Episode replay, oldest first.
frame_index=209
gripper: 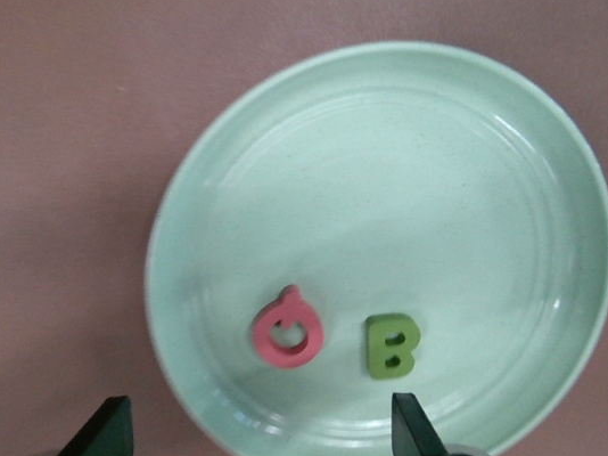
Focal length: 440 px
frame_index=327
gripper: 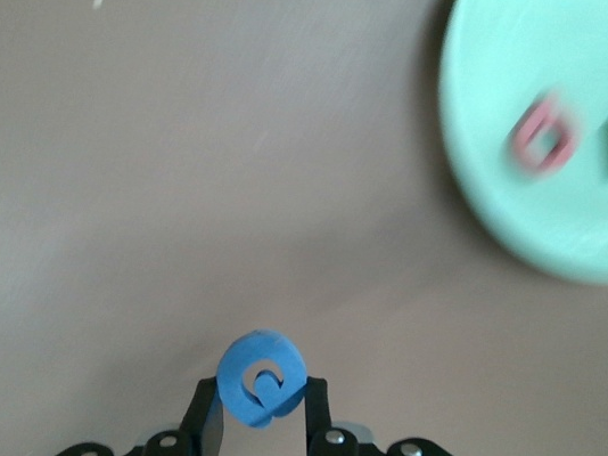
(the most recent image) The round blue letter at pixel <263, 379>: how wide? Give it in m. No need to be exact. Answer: Looks like 0.03 m.
